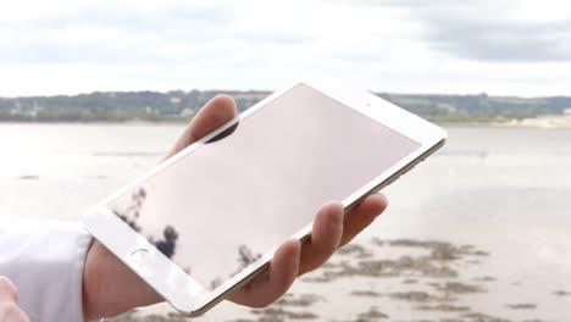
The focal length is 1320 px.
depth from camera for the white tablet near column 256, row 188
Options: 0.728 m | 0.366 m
0.728 m
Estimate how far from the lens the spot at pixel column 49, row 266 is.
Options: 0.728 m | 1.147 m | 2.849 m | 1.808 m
0.728 m
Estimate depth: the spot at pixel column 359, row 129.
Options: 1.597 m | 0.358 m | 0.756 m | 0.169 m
0.756 m
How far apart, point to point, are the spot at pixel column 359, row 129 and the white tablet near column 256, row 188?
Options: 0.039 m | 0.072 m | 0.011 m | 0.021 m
0.072 m
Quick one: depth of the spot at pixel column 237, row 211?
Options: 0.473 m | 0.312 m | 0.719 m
0.719 m
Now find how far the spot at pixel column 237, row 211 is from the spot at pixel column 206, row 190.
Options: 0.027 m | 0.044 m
0.027 m
